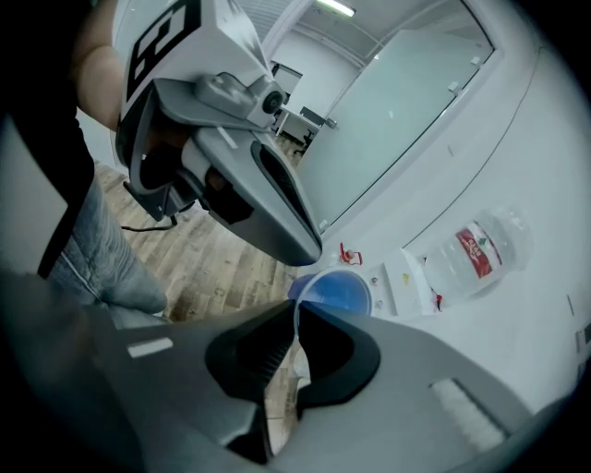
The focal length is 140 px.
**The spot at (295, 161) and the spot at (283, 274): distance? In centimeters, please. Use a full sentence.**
Taking depth into account, the spot at (295, 161) and the spot at (283, 274) are 242.0 cm apart.

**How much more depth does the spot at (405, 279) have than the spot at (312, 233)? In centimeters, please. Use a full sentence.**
The distance from the camera to the spot at (405, 279) exceeds that to the spot at (312, 233) by 32.7 cm.

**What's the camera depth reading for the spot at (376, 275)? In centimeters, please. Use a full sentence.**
The photo places the spot at (376, 275) at a depth of 58.6 cm.

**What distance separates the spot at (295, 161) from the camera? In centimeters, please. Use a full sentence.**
The camera sees the spot at (295, 161) at a depth of 267.4 cm.

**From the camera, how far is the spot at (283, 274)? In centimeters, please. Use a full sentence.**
The spot at (283, 274) has a depth from the camera of 109.9 cm.

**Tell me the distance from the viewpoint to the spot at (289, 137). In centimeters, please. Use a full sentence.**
The spot at (289, 137) is at a depth of 338.8 cm.

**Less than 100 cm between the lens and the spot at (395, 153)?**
yep

